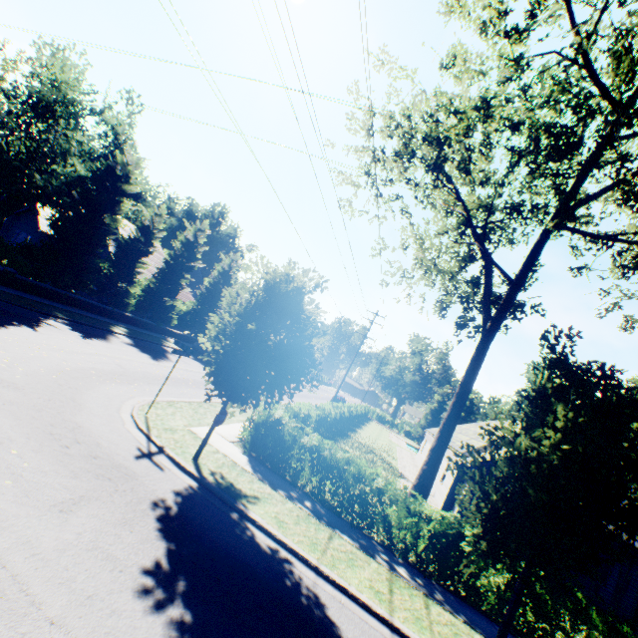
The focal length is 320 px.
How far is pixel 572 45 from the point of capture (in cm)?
983

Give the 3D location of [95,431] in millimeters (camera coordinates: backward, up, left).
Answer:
(-7891, -2774, 5536)

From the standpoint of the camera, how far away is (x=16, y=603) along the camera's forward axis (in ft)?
11.9

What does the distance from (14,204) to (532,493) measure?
32702 mm

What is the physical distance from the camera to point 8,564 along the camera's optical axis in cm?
398

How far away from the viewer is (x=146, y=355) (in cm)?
1820

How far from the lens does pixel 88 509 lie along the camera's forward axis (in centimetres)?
546

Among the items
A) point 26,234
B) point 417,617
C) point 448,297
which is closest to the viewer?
point 417,617

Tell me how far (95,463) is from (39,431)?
54.3 inches

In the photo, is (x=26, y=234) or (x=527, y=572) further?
(x=26, y=234)

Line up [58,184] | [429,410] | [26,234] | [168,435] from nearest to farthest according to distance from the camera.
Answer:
[168,435], [58,184], [26,234], [429,410]

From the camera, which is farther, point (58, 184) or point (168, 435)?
point (58, 184)

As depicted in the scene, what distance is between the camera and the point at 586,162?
1116 cm

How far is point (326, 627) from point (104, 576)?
3837 mm

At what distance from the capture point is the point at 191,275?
63969 millimetres

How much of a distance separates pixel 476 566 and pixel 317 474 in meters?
5.11

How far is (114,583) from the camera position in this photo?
444cm

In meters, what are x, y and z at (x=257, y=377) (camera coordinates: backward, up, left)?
(-9.48, -1.73, 1.82)

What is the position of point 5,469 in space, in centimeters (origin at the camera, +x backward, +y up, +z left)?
(-539, -253, 529)

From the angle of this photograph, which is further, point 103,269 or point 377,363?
point 377,363

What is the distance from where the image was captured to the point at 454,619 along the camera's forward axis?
307 inches

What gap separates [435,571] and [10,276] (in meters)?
22.9

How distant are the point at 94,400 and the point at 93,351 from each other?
5.60 metres
